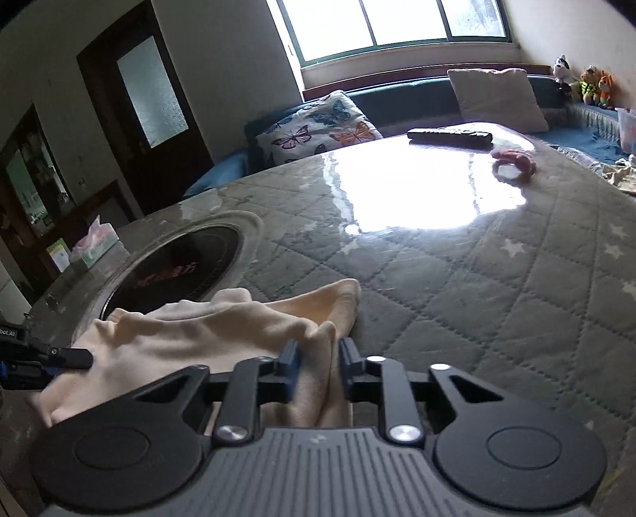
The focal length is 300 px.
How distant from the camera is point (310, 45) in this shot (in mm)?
1986

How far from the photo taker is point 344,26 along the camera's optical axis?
185.0cm

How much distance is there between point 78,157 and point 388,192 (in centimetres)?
290.0

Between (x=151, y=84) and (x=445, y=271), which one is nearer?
(x=445, y=271)

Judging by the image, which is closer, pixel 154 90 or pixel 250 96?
pixel 250 96

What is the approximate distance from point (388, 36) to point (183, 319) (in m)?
2.76

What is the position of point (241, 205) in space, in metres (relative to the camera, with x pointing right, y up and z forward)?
(-0.124, 0.113, 0.458)

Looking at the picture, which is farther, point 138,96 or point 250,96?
point 138,96

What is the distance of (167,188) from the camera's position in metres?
2.26

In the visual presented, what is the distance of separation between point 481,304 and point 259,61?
6.649 ft

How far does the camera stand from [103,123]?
1740 millimetres

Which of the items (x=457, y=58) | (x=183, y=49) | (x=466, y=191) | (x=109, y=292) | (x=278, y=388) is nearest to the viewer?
(x=278, y=388)

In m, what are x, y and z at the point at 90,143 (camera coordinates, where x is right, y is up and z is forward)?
(-1.981, 1.145, 1.809)

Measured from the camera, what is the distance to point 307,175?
1.551 feet

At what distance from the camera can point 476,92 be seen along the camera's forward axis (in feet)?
4.39

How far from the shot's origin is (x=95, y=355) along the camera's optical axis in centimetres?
22.0

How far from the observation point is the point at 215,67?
5.073 ft

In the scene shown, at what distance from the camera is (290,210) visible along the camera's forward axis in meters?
0.38

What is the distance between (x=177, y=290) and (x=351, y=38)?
103.80 inches

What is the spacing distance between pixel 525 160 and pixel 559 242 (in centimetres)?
16.0

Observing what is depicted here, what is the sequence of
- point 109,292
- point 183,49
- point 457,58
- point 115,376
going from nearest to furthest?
point 115,376 → point 109,292 → point 183,49 → point 457,58

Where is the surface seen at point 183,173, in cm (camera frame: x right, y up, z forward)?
(-111.7, 84.4, 216.4)

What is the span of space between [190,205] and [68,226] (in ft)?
6.86
